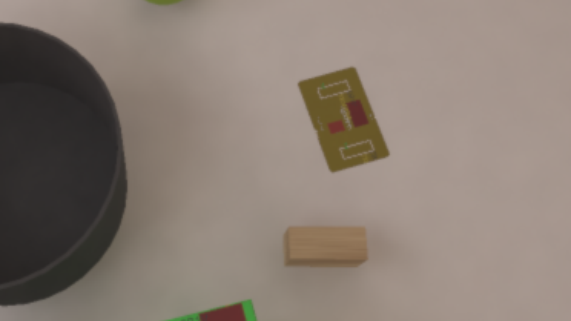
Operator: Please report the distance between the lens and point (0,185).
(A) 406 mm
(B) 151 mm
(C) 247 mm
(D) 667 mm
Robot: D
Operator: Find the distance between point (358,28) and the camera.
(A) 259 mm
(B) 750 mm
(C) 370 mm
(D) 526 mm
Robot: B
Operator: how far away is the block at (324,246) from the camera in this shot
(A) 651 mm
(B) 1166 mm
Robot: A
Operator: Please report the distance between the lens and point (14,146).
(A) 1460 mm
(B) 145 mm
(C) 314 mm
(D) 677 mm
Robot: D
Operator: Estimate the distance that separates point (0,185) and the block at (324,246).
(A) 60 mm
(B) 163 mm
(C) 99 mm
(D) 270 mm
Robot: D
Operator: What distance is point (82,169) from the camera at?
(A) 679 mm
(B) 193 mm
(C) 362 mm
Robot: A
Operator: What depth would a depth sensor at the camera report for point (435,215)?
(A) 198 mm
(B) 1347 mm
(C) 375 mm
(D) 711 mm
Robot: D
